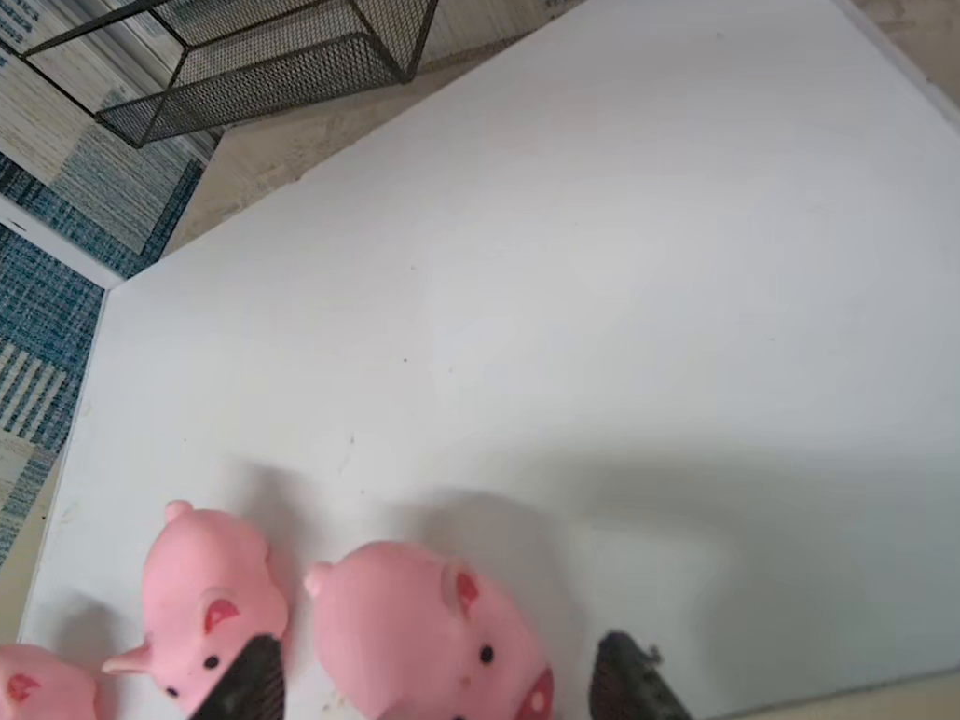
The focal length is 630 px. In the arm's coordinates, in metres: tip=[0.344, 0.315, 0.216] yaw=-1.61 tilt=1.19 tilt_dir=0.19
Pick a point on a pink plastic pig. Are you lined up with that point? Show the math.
Pink plastic pig: pixel (432, 658)
Where the gripper would land if it went straight down: (491, 698)
Error right in the picture ≈ -0.009 m
Error up in the picture ≈ 0.006 m
Picture right, in the arm's axes = (cos(yaw), sin(yaw)) = (cos(-1.61), sin(-1.61)) = (-0.039, -0.999)
Picture up, in the arm's axes = (-sin(yaw), cos(yaw)) = (0.999, -0.039)
Move = error right × picture right + error up × picture up = -0.009 × (-0.039, -0.999) + 0.006 × (0.999, -0.039) = (0.006, 0.009) m
New position = tip + move = (0.344, 0.315) + (0.006, 0.009) = (0.350, 0.324) m
Length of the move = √(0.006² + 0.009²) = 0.011 m
Lined up (within 0.02 m)? 0.011 < 0.02, so yes
